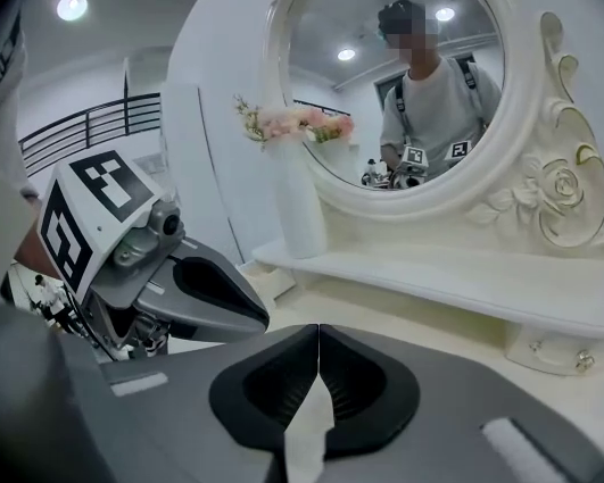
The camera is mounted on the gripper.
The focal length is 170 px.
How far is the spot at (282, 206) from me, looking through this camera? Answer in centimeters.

33.5 cm

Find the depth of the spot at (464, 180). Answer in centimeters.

16.0 cm

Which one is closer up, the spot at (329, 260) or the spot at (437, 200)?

the spot at (437, 200)

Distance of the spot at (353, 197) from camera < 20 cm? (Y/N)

N

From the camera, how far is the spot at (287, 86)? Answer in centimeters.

36.4 cm

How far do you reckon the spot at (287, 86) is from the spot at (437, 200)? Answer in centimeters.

45.7 cm

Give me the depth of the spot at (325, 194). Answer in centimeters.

34.6 cm

